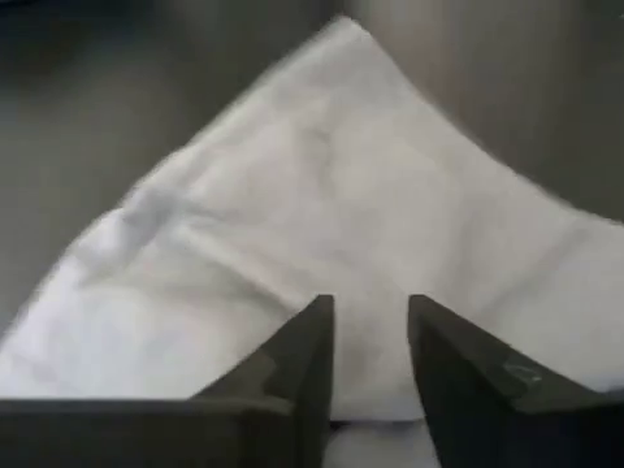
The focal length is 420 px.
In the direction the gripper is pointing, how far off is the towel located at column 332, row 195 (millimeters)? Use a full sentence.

Along where the gripper points, the separation between its tips and the towel located at column 332, row 195 is 89 mm.

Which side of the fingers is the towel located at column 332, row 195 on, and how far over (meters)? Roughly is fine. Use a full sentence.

The TCP must translate sideways to align with the towel located at column 332, row 195, by 0.01 m left.

